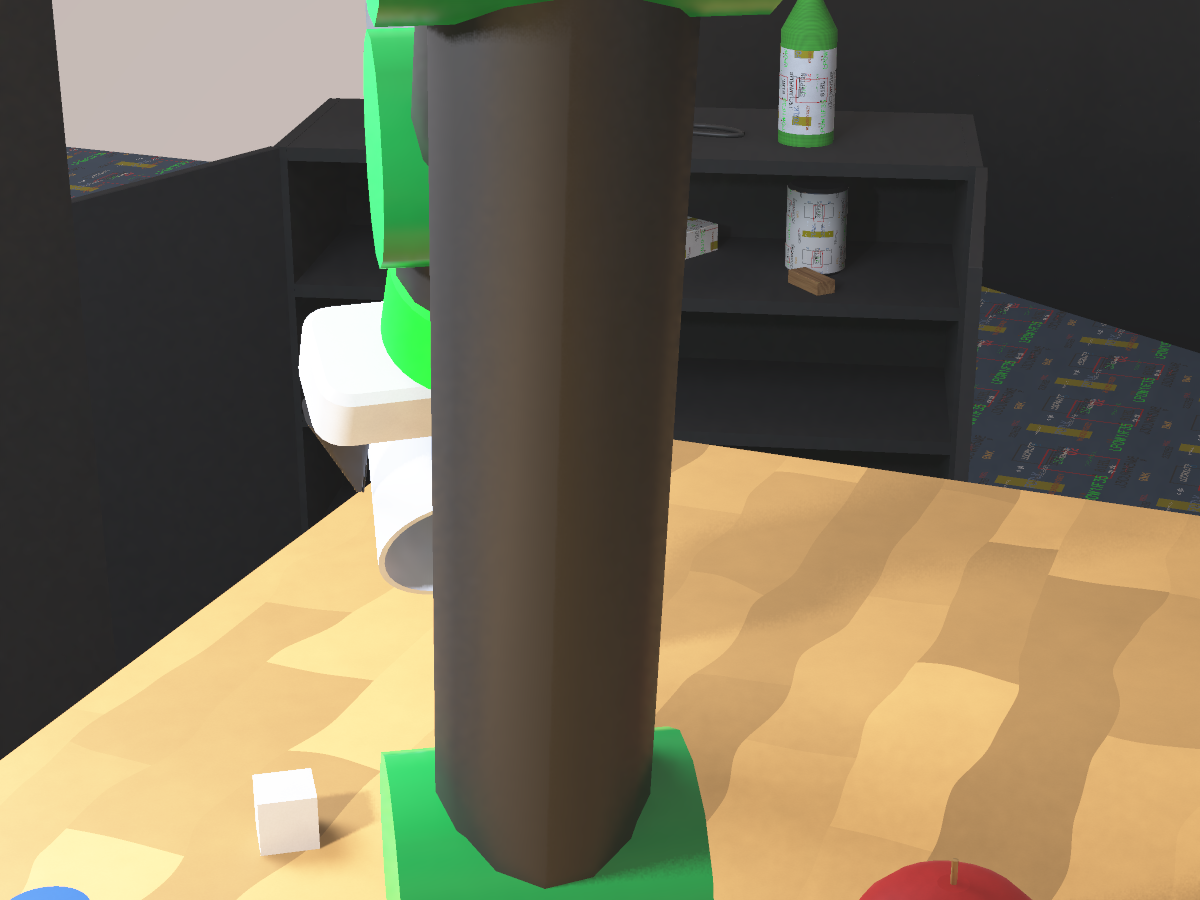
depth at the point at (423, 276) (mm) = 845
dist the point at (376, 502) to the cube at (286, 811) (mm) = 149
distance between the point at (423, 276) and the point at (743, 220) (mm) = 1904
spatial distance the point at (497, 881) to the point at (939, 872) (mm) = 204
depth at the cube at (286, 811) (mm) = 929
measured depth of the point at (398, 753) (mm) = 700
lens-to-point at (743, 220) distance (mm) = 2717
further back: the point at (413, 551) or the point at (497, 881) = point at (413, 551)
